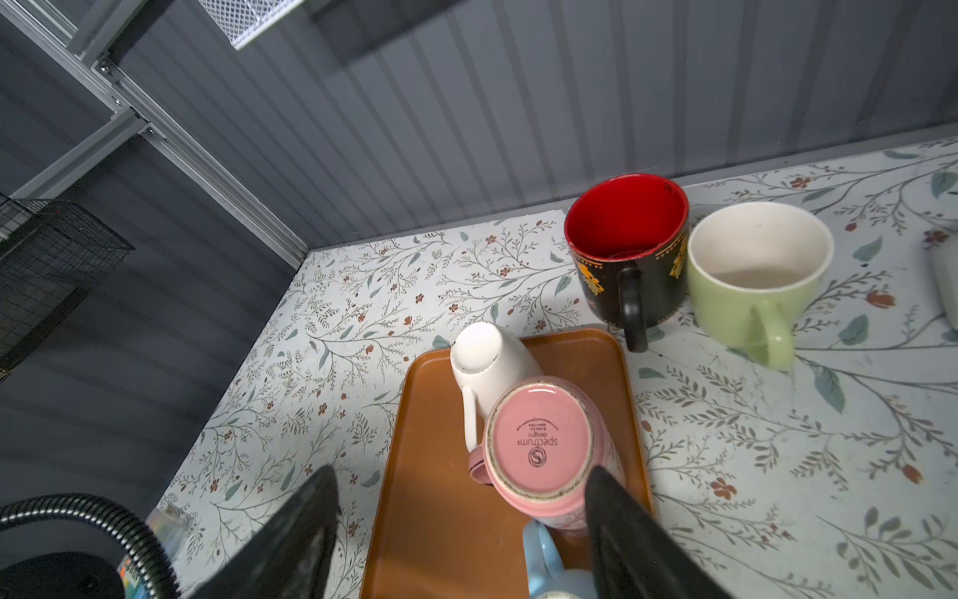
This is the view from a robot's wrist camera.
<question>teleop check: sideways distance from claw to the pink mug at (542, 446)? Report lengths in m.</question>
<answer>0.056 m to the right</answer>
<question>distance gripper fingertips→the red mug at (627, 243)? Report lengths in m.</question>
<answer>approx. 0.361 m</answer>
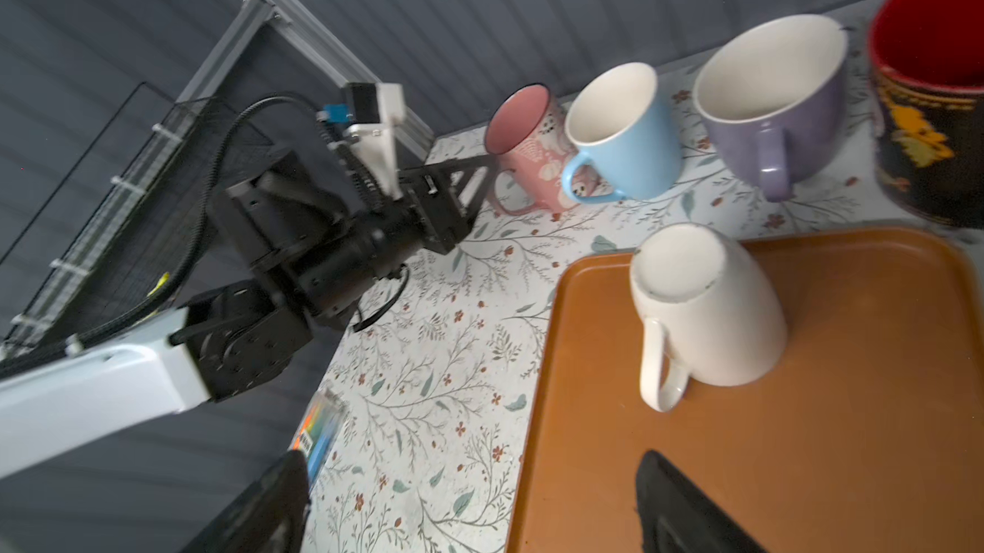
<question>teleop check: sideways distance from claw to the orange tray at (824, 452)? Report lengths in m.</question>
<answer>0.210 m to the right</answer>
<question>distance gripper fingertips→the white mug? Report lengths in m.</question>
<answer>approx. 0.178 m</answer>
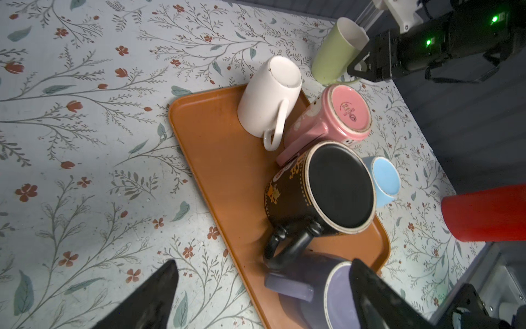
<question>teleop check: sideways distance from claw to the upside-down purple mug at (336, 296)? Report lengths in m.</question>
<answer>0.076 m to the right</answer>
<question>distance gripper fingertips→the green mug at (336, 54)? Report lengths in m.</question>
<answer>approx. 0.408 m</answer>
